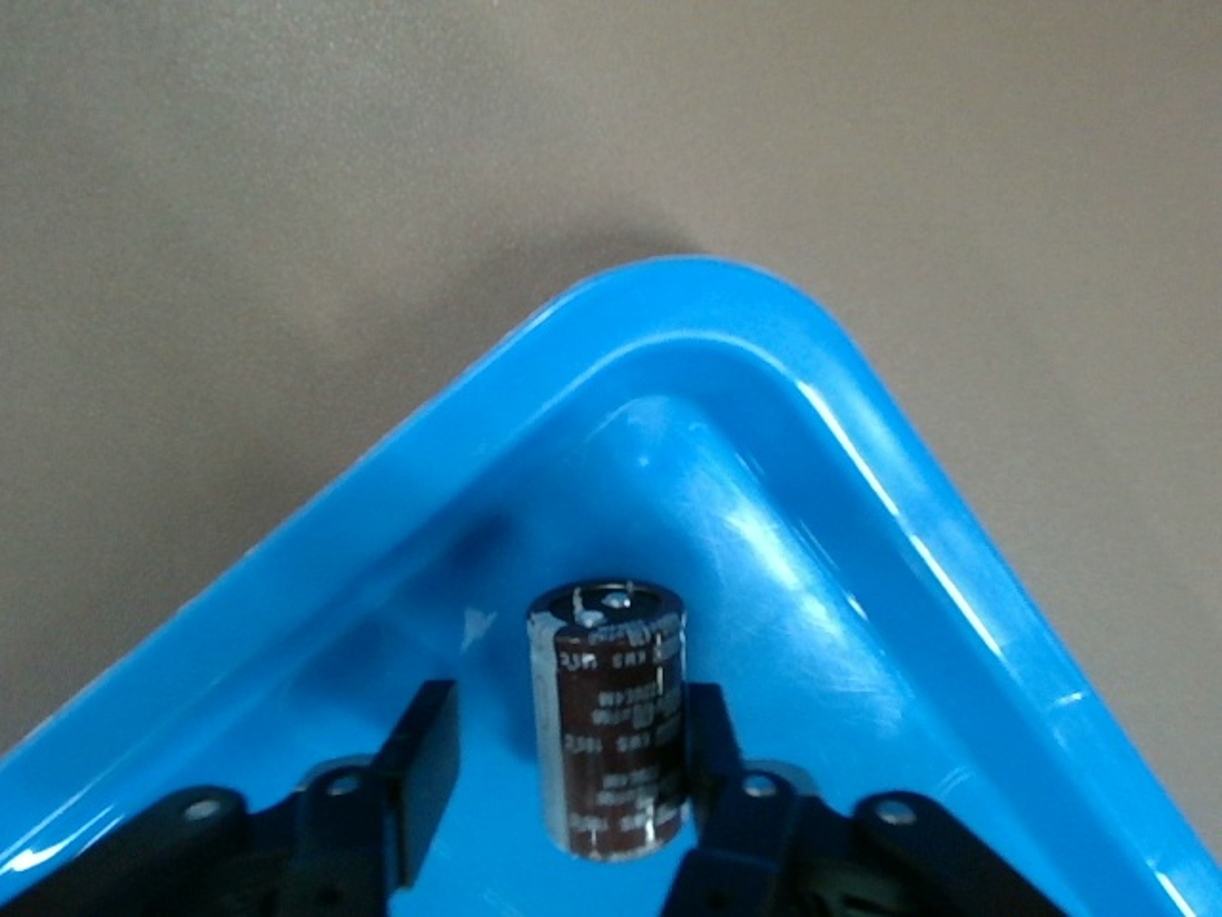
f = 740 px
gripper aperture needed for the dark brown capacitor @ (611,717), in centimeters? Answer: 2.7 centimeters
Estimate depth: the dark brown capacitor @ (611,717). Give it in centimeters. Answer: 12.9 centimeters
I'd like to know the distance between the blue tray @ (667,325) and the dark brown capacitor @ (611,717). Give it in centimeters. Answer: 6.8 centimeters
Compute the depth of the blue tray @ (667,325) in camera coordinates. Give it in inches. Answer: 4.5 inches
